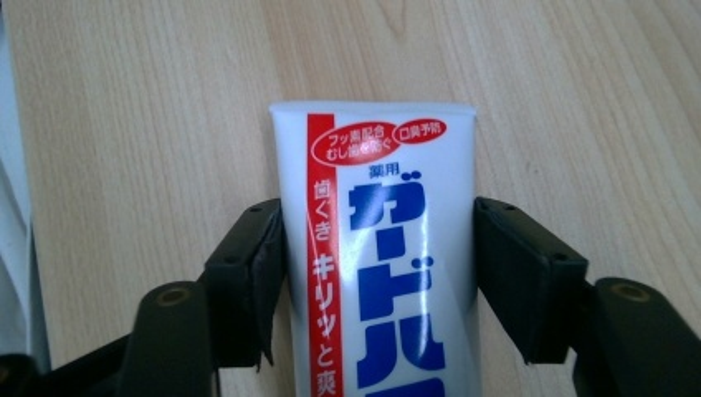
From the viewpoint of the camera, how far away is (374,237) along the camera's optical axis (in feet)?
0.286

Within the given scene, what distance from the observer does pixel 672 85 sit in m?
0.117

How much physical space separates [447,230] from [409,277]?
1.4cm

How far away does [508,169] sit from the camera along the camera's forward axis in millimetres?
113

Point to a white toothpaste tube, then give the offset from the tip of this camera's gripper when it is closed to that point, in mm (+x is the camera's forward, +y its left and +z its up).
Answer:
(389, 248), offset (-26, -1, -6)

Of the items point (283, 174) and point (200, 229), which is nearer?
point (283, 174)

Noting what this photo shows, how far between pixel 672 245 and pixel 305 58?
5.08 inches

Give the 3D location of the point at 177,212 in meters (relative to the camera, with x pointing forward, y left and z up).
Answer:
(0.110, 0.053, -0.004)

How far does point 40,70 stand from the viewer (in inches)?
4.57

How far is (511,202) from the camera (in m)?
0.111

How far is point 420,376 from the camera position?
0.079 m

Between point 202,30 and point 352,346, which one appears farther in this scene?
point 202,30

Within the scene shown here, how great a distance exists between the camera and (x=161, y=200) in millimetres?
110

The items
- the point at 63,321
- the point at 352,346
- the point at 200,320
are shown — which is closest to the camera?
the point at 200,320

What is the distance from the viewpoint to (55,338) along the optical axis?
0.342 feet

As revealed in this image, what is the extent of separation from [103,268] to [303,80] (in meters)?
0.084

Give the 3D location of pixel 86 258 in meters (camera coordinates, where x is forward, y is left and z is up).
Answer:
(0.108, 0.079, -0.018)

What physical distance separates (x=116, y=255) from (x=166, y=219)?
0.059 feet
